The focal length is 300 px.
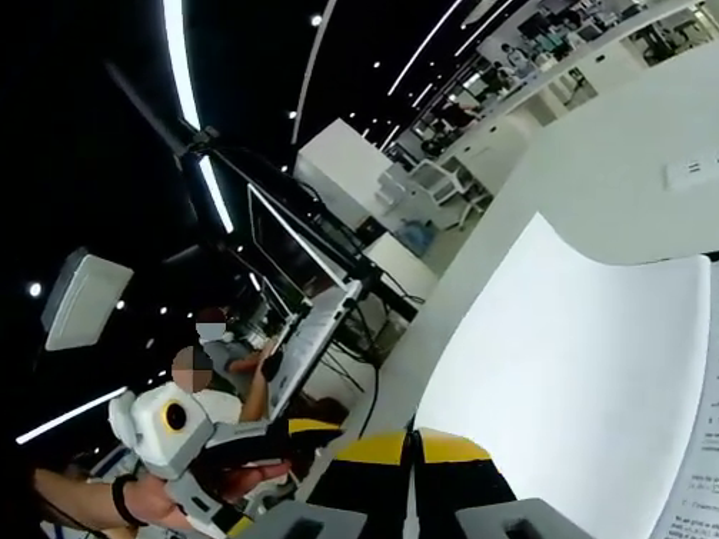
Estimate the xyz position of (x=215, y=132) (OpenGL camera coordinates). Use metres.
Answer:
(-0.364, 0.341, -0.630)

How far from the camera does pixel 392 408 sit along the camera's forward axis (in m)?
0.383

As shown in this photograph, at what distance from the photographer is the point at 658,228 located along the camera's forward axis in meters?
0.176

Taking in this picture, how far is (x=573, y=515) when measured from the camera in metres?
0.092

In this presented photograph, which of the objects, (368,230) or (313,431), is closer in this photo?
(313,431)

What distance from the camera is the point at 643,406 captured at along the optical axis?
102 millimetres

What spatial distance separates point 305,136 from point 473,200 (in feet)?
9.651

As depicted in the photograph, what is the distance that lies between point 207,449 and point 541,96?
329.1 cm

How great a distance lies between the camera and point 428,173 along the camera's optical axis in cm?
312.5

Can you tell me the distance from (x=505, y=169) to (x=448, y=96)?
3.269 metres

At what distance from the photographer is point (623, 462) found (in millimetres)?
90

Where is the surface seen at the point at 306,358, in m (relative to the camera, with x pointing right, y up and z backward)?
(-0.085, -0.136, -0.455)

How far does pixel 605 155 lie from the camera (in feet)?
1.122

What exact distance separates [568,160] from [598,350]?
17.90 inches

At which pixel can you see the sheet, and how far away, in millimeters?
(581, 379), 161 millimeters

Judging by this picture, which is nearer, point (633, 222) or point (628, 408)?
point (628, 408)

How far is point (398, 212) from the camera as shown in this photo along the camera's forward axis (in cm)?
420.8

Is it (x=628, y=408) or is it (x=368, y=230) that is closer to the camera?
(x=628, y=408)
